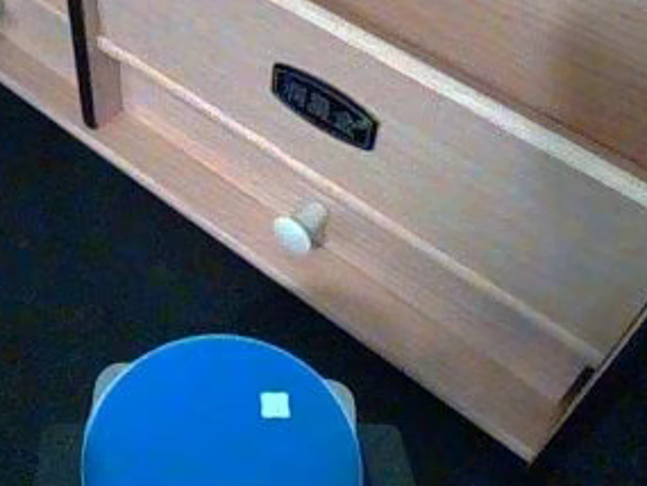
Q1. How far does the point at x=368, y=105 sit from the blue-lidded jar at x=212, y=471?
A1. Estimated: 90 millimetres.

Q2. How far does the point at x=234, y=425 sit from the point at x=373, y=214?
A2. Estimated: 83 millimetres.

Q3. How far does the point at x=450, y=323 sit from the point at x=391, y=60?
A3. Estimated: 84 millimetres.

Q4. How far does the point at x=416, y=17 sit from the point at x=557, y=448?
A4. Estimated: 119 millimetres.

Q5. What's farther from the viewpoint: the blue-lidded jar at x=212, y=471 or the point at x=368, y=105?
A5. The point at x=368, y=105 is the more distant one.

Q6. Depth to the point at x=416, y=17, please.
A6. 254 millimetres from the camera.

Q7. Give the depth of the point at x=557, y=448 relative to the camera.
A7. Estimated at 221 millimetres.

